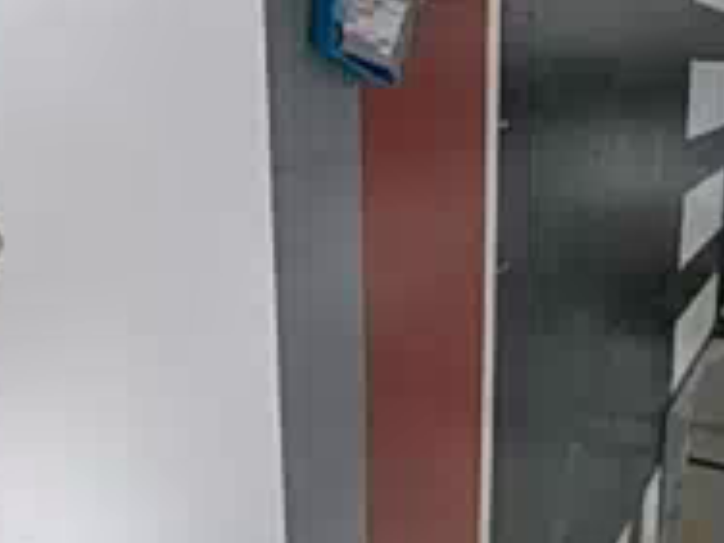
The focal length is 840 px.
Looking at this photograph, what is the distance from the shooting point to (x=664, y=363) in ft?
20.200

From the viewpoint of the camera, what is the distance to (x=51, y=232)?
0.310 metres

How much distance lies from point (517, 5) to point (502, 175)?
61.6 cm

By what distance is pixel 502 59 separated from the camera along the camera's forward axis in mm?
3001

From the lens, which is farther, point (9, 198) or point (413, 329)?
point (413, 329)

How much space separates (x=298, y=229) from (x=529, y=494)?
7.470 ft

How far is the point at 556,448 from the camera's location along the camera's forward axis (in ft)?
13.304

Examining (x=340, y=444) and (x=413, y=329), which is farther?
(x=413, y=329)

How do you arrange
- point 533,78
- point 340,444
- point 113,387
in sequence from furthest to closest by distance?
1. point 533,78
2. point 340,444
3. point 113,387

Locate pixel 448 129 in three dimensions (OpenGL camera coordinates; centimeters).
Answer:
(26.6, 45.2, -266.9)

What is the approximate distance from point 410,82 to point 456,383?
3.562 feet

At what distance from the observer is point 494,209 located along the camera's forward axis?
3070 mm

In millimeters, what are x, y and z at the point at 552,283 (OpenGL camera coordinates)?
(815, -46, -3747)

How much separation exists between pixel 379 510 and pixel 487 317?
0.882 m

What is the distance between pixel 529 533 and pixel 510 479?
1.353ft

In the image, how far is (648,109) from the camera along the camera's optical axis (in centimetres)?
500.1

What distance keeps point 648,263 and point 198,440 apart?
5.314 m

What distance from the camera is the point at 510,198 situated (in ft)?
10.559

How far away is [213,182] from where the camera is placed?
38.7 centimetres

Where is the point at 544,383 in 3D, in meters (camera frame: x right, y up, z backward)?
(0.792, -0.488, -3.812)

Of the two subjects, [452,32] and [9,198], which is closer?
[9,198]

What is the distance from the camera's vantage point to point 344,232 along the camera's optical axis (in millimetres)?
2138

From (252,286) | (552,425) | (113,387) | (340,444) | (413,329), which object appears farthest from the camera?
(552,425)
